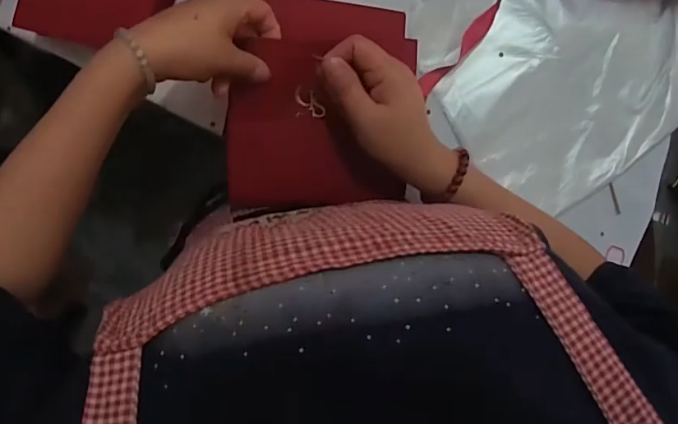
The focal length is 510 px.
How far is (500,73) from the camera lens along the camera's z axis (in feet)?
1.520

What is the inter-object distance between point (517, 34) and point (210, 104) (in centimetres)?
31.2

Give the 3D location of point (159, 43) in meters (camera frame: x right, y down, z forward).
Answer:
(-0.115, -0.107, 0.297)

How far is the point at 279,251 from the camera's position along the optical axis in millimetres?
241

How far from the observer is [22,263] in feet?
0.882

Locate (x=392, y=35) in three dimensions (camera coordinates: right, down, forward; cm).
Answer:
(5.2, -15.7, 43.7)

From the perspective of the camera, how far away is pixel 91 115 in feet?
0.932

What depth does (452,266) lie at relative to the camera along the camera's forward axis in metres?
0.227

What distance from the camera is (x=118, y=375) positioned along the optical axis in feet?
0.648

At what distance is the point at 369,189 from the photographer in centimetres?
42.3

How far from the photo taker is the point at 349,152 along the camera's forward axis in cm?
41.9

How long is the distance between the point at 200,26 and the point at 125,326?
0.203 metres

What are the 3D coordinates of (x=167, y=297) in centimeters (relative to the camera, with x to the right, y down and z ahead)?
(-7.8, 4.2, 22.4)

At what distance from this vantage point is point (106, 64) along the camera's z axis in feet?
0.928
